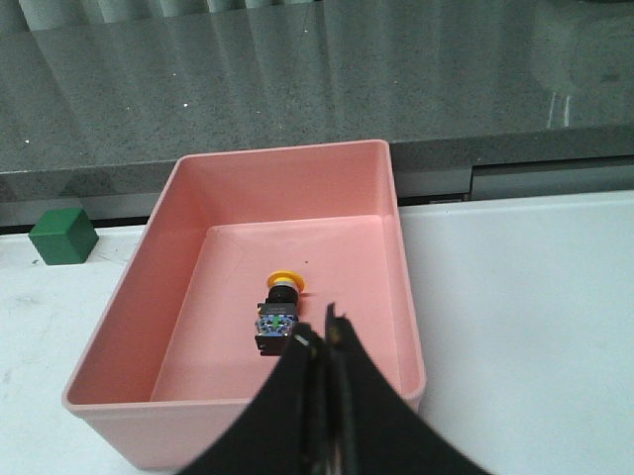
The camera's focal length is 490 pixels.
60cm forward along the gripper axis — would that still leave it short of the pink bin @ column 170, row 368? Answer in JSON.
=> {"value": false}
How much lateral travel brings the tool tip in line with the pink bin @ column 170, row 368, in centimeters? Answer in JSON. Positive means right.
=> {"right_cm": -14}
